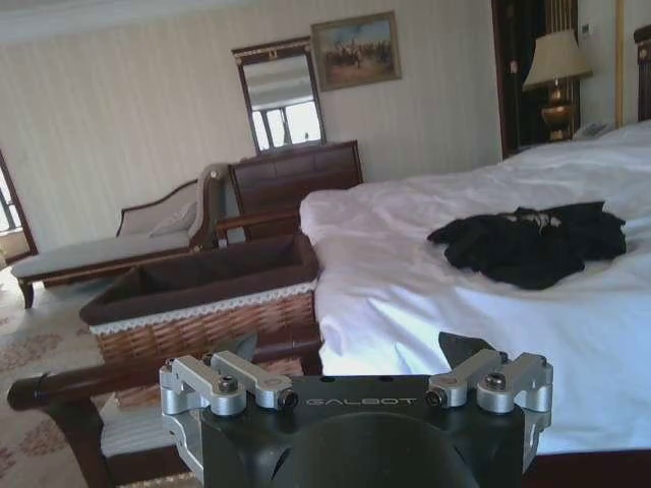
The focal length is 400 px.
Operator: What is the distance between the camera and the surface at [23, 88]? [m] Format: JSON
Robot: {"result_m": 3.54}
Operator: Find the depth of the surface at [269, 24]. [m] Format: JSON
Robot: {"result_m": 3.61}
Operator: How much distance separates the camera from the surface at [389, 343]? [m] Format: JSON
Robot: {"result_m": 0.47}
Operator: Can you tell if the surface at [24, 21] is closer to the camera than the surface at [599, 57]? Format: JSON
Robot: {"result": false}
